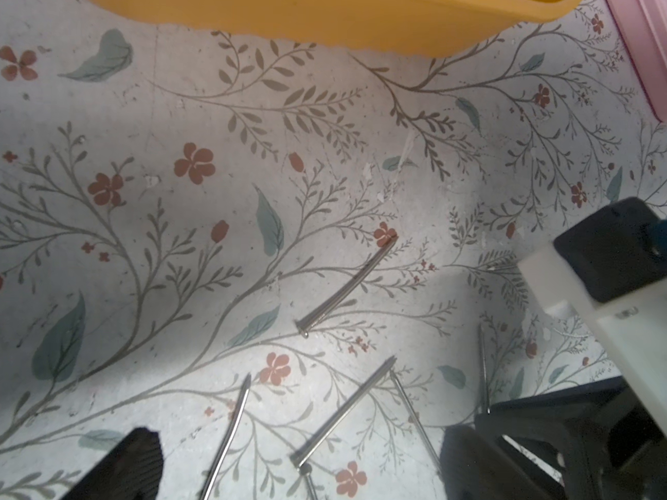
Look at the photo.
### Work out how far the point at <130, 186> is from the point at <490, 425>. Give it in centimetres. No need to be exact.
22 centimetres.

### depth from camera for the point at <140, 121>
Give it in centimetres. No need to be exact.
13 centimetres.

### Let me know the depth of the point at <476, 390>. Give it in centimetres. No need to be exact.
23 centimetres.

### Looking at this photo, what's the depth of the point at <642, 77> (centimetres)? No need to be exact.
31 centimetres.

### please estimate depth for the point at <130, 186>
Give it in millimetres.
131 millimetres.

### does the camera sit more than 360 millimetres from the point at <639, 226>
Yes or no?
No.

